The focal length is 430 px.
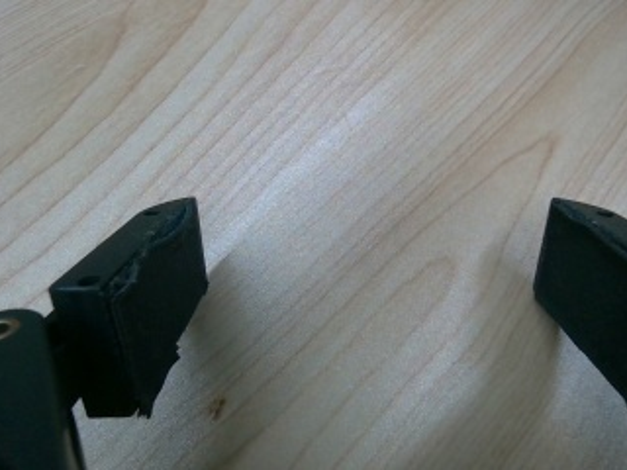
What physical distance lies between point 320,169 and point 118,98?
2.50 inches

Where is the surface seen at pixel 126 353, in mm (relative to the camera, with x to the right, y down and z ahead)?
(-28, 18, 65)

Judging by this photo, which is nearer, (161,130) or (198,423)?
(198,423)

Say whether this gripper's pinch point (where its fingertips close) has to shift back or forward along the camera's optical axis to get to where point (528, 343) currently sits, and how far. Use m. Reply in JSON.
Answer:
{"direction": "back", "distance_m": 0.020}

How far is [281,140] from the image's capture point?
0.384 ft

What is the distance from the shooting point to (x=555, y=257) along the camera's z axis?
3.25 inches

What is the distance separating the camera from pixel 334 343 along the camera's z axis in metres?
0.094

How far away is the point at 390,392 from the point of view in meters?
0.090

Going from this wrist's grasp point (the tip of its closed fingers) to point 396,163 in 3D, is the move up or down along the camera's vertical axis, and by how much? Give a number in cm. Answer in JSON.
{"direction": "up", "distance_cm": 2.6}

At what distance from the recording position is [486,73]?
0.124m

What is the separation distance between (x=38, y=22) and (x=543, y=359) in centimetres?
17.6

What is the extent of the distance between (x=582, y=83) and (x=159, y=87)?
0.126 m

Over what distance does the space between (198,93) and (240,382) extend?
0.082 meters

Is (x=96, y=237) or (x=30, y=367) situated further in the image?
(x=96, y=237)

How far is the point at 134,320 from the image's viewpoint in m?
0.066

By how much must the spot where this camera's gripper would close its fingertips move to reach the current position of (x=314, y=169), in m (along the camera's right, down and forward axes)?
(-0.017, -0.024, 0.001)

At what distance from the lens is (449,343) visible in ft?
0.305

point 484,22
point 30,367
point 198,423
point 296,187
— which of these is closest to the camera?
point 30,367

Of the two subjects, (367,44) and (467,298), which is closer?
(467,298)

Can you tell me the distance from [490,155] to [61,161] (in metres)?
0.116

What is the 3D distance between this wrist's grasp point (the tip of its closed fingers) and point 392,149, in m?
0.030

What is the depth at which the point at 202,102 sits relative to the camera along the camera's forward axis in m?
0.124

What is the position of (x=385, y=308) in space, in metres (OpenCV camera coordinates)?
(0.017, 0.017, 0.097)

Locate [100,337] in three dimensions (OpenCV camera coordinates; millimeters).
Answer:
(-31, 15, 63)

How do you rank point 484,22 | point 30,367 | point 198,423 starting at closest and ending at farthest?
point 30,367, point 198,423, point 484,22

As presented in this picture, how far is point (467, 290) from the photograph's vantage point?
0.321ft

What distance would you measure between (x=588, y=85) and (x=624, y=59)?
0.67 inches
